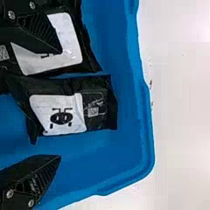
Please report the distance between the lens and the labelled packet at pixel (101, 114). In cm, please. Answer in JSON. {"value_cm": 25.1}
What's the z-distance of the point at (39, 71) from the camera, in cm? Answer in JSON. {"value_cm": 21.7}
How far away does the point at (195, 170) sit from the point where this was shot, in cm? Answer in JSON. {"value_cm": 37.5}
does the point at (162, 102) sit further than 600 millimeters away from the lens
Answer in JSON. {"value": false}
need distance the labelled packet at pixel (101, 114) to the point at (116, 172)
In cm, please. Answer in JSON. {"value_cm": 7.8}
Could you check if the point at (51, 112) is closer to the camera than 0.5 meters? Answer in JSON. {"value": true}
